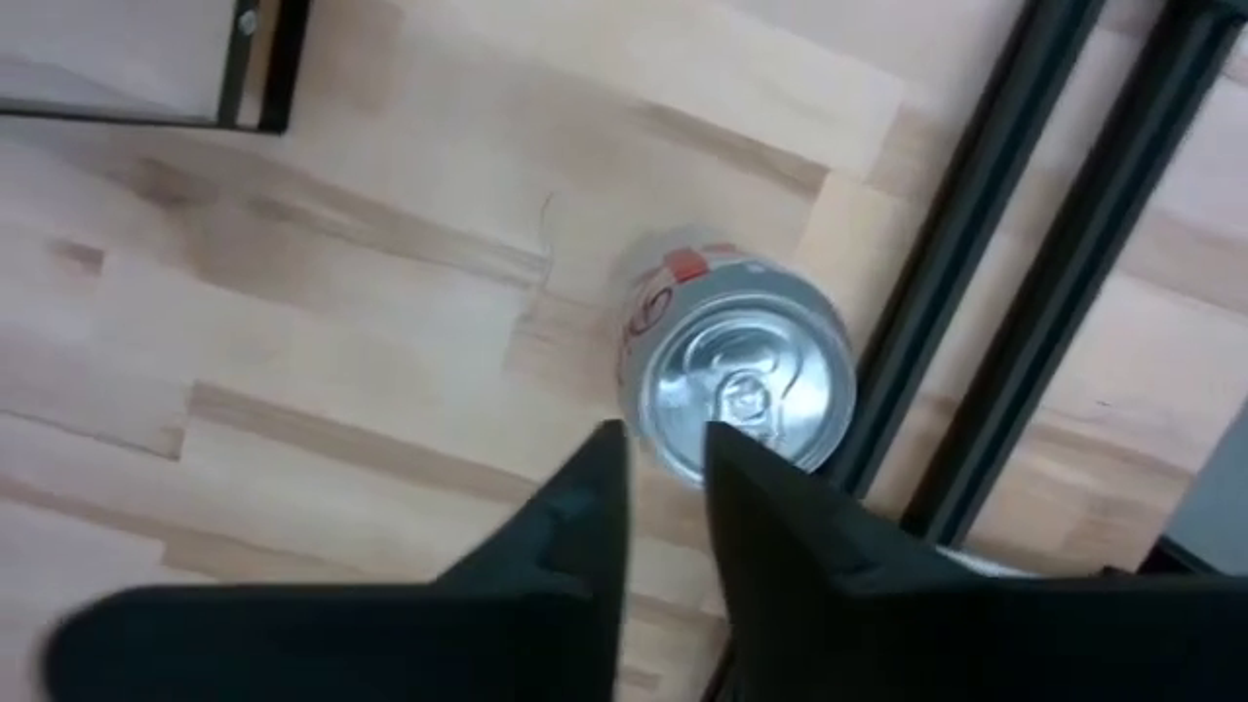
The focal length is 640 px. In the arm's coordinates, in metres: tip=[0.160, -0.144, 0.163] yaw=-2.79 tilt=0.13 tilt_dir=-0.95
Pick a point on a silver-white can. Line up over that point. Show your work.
Silver-white can: at (751, 387)
Going straight down, the gripper lands at: (671, 370)
Offset right in the picture ≈ 0.021 m
Offset up in the picture ≈ -0.004 m
Picture right, in the arm's axes = (cos(yaw), sin(yaw)) = (cos(-2.79), sin(-2.79)) = (-0.939, -0.344)
Picture up, in the arm's axes = (-sin(yaw), cos(yaw)) = (0.344, -0.939)
Move = offset right · picture right + offset up · picture up = 0.021 · (-0.939, -0.344) + (-0.004) · (0.344, -0.939) = (-0.021, -0.003) m
New position = tip + move = (0.160, -0.144) + (-0.021, -0.003) = (0.139, -0.147) m
Distance to move = √((-0.021)² + (-0.003)²) = 0.021 m
Already lined up (within 0.02 m)? 0.021 ≥ 0.02, so no
